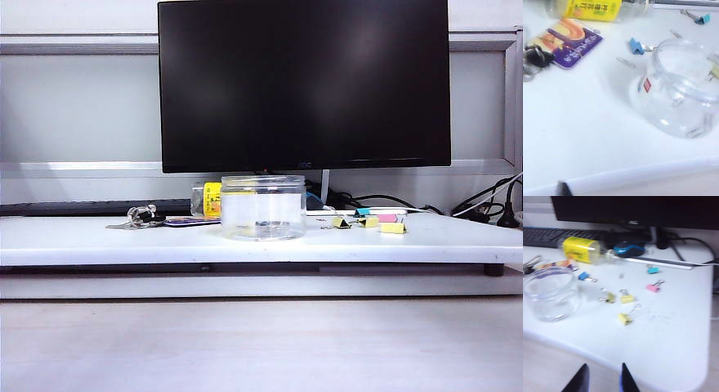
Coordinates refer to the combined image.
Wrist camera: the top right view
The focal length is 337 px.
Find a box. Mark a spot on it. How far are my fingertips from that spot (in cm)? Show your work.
Where the fingertips would meet: pixel (538, 193), depth ≈ 9.5 cm
Box: pixel (688, 91), depth ≈ 34.7 cm
Ahead = object depth - fingertip depth = 34.7 - 9.5 = 25.2 cm
Right of the fingertips ≈ 13.0 cm
Down from the fingertips ≈ -0.3 cm
Straight-line distance = √(ahead² + right² + down²) = √(25.2² + 13.0² + (-0.3)²) = 28.4 cm
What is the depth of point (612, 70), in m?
0.446
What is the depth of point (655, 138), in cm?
37.0
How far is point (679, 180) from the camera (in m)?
0.406
